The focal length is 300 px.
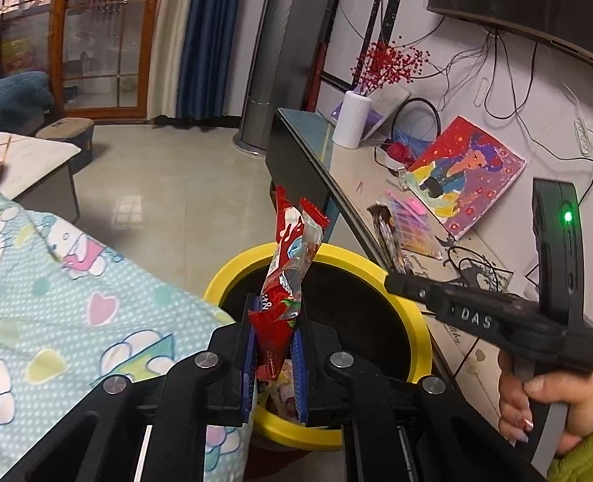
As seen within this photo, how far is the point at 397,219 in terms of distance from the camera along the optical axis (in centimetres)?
64.4

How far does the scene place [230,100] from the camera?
189.7 centimetres

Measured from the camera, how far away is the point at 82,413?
4.9cm

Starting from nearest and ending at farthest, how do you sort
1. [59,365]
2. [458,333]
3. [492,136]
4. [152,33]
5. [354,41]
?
[59,365], [458,333], [492,136], [354,41], [152,33]

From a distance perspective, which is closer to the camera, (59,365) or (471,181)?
(59,365)

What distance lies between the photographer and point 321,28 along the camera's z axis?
4.769 feet

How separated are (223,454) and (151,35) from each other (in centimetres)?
229.2

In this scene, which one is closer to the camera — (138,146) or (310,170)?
(310,170)

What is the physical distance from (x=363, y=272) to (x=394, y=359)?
0.128 meters

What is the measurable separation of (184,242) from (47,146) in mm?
619

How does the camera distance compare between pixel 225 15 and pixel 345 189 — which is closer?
pixel 345 189

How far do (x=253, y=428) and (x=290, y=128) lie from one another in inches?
40.77

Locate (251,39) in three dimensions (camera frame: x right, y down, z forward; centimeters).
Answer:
(-27.4, -135.3, 164.4)

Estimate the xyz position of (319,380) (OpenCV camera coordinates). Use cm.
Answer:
(0.7, 3.8, 7.5)

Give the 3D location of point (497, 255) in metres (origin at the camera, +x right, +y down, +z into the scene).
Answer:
(0.566, 0.043, 0.694)

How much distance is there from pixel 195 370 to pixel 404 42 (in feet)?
4.315

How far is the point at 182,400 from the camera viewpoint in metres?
0.061

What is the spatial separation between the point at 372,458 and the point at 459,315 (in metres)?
0.123

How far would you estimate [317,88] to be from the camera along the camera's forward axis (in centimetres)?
169.7

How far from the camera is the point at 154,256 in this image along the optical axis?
3.197 feet

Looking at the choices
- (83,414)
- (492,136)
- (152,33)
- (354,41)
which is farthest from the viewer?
(152,33)

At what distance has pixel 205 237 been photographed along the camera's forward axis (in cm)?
112.8

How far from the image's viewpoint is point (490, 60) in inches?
24.17
